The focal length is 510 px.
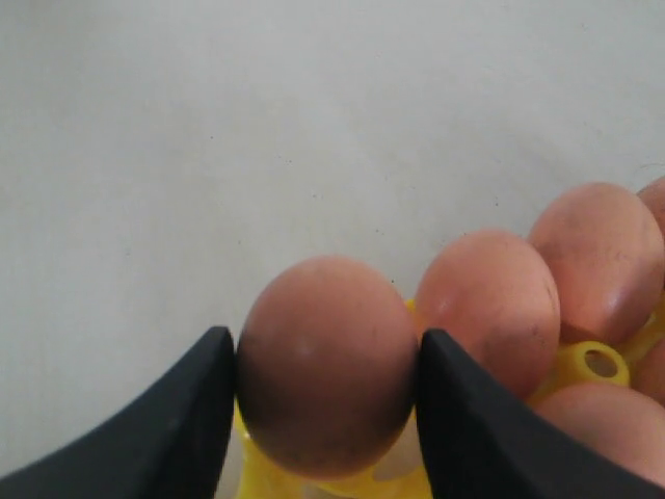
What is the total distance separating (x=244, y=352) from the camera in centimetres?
10.7

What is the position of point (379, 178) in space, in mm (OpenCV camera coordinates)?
(28, -28, 284)

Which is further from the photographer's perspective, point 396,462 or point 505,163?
point 505,163

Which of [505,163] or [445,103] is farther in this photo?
[445,103]

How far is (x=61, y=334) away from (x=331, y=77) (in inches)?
9.28

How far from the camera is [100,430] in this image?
7.6 centimetres

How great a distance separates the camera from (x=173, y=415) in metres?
0.080

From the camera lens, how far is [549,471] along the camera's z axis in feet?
0.218

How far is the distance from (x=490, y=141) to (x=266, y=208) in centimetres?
14.3

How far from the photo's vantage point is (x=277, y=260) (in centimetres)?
24.1

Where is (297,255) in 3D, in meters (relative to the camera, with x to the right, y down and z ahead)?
(-0.015, 0.013, 0.243)

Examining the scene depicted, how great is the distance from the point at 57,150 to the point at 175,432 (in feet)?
0.863

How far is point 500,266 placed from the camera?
0.480ft

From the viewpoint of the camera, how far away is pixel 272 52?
14.92 inches

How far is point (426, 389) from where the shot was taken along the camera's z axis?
10.8cm

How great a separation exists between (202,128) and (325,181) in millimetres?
89

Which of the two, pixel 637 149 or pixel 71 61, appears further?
pixel 71 61
